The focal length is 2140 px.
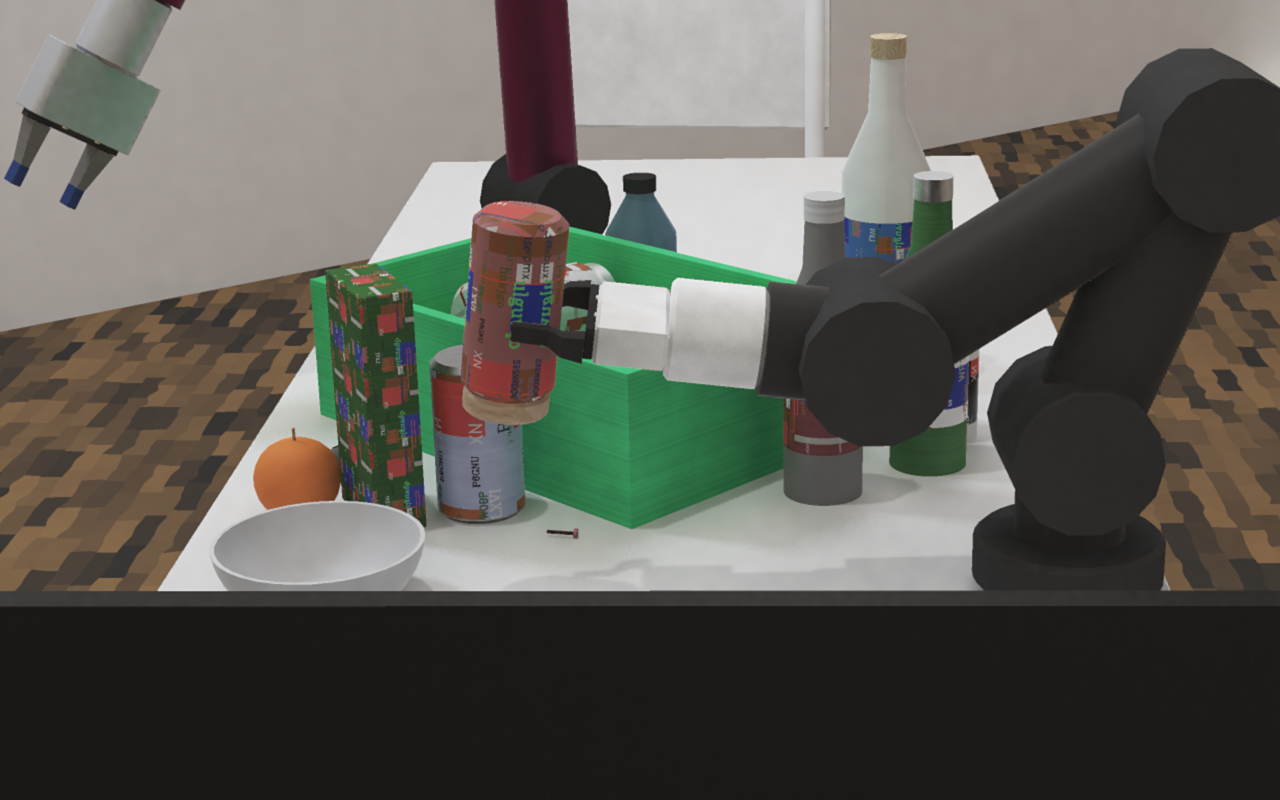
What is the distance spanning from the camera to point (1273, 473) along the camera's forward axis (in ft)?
10.779

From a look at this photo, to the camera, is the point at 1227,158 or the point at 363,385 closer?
the point at 1227,158

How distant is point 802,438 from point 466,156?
10.427ft

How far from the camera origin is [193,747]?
118.4 centimetres

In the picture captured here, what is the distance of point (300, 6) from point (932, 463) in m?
2.980

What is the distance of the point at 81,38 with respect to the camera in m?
1.751

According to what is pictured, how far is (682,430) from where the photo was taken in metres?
1.585

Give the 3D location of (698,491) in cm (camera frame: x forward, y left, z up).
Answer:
(161.3, -4.4, -6.9)

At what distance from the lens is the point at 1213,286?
4.249 meters

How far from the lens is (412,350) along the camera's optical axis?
153.6cm

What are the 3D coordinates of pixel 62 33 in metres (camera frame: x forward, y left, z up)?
(4.079, 1.102, 0.699)

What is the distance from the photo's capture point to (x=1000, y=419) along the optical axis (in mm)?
1440

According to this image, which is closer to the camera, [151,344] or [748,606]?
[748,606]

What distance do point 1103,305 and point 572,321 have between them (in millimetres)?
566

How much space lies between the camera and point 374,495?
1557mm

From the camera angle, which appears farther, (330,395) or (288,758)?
(330,395)

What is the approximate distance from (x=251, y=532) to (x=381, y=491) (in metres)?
0.115
